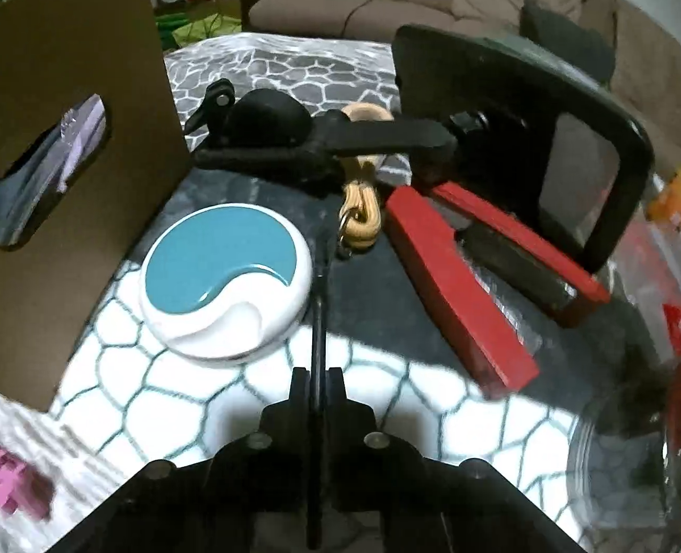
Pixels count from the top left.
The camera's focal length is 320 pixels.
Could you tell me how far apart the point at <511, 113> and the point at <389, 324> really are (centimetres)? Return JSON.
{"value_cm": 13.3}
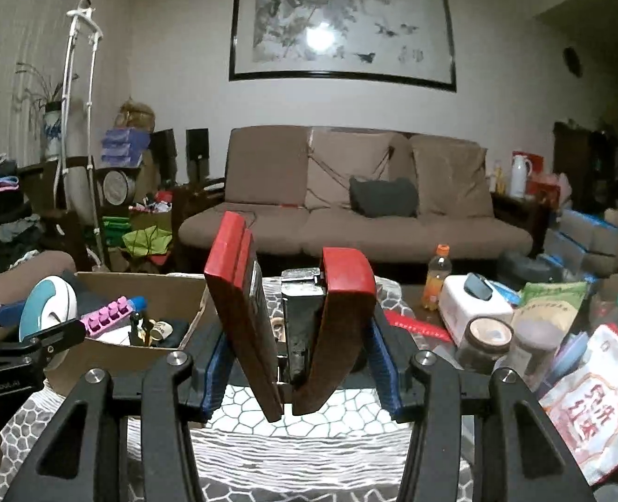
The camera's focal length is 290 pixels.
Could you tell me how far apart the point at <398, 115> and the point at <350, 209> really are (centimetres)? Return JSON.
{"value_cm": 83.4}
